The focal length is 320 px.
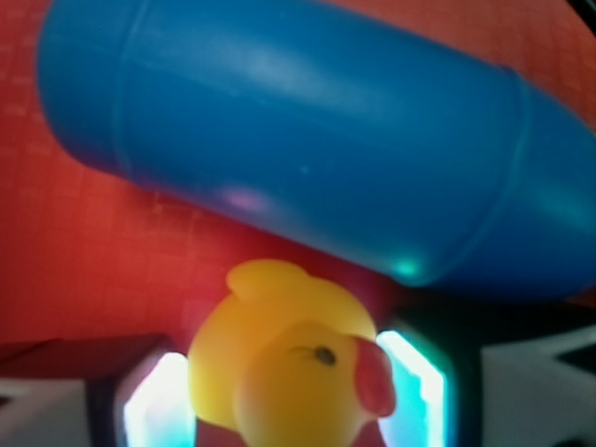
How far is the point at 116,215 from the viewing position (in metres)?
0.075

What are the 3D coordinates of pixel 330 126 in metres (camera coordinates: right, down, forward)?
(0.005, -0.015, 0.049)

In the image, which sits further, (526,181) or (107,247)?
(107,247)

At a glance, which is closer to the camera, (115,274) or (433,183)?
(433,183)

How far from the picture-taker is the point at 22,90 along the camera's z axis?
0.240 ft

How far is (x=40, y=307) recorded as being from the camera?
0.073 meters

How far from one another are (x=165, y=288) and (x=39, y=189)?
42mm

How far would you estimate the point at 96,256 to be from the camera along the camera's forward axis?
0.075 meters

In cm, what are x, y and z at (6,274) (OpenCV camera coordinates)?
(-7.6, 1.3, 7.3)

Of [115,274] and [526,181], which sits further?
[115,274]

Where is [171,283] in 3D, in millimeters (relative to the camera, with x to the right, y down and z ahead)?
(-31, 15, 76)

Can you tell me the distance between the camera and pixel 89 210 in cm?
7.5

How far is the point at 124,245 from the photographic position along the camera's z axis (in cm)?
7.5

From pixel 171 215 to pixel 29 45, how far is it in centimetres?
6.1

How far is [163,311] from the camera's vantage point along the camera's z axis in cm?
7.6

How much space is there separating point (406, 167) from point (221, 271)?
1.92 inches

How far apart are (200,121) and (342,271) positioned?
0.041 metres

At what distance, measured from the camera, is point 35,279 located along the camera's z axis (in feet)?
0.241

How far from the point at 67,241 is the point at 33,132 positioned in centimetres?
3.0

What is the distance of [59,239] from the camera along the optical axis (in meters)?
0.074

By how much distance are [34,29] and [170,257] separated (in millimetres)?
73
